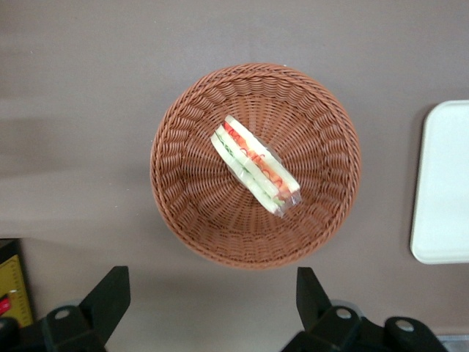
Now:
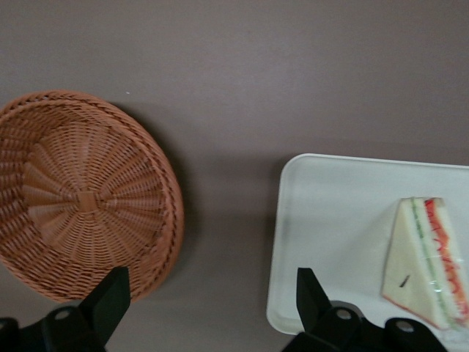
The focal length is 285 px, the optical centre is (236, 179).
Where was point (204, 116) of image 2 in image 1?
[356, 80]
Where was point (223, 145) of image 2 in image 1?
[372, 104]
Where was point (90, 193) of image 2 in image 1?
hidden
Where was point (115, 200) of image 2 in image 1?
hidden
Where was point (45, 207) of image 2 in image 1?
[208, 183]
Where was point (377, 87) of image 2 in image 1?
out of view
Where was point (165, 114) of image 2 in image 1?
[320, 82]
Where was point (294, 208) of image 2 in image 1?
[433, 151]
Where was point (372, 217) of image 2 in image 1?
out of view
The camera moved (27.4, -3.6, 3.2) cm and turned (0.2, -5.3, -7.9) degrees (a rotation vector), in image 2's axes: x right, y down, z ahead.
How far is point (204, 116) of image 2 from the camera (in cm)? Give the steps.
Match in image 1: (356, 80)
Lens distortion: small
Without the rotation = (356, 80) rotated by (-0.2, 5.3, 7.9) degrees = (401, 97)
Parallax in x = 401 - 204 = 197 px
Pixels from centre = 401 - 236 = 165 px
Depth = (focal length × move right - pixels from centre × move ahead) / parallax = (285 × 27.4 - 165 × 3.2) / 197 = (7809 - 528) / 197 = 7281 / 197 = 37.0 cm
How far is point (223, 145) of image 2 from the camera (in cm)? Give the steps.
Match in image 1: (372, 104)
Lens distortion: small
Without the rotation = (372, 104) rotated by (-0.2, 5.3, 7.9) degrees = (415, 123)
Parallax in x = 415 - 223 = 192 px
Pixels from centre = 415 - 236 = 179 px
Depth = (focal length × move right - pixels from centre × move ahead) / parallax = (285 × 27.4 - 179 × 3.2) / 192 = (7809 - 572.8) / 192 = 7236.2 / 192 = 37.7 cm
